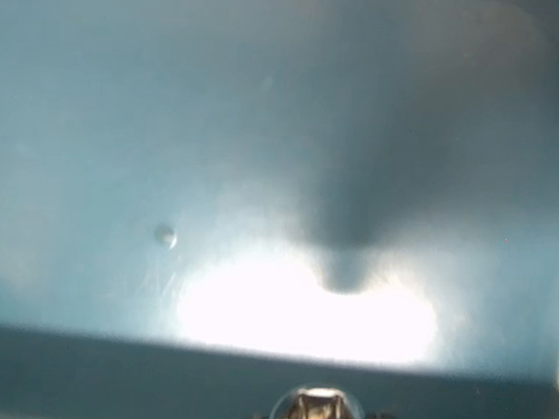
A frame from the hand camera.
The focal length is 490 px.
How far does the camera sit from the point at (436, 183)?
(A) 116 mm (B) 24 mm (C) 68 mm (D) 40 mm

(A) 116 mm

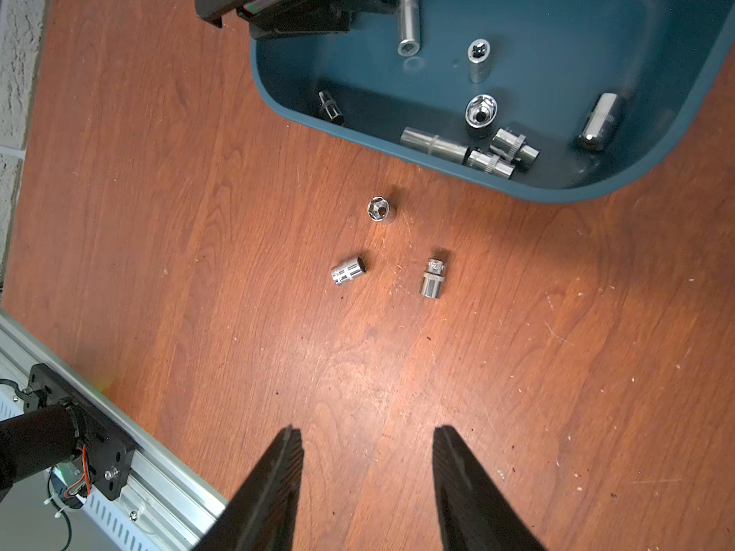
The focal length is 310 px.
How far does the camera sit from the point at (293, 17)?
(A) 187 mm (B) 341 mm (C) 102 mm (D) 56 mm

(A) 187 mm

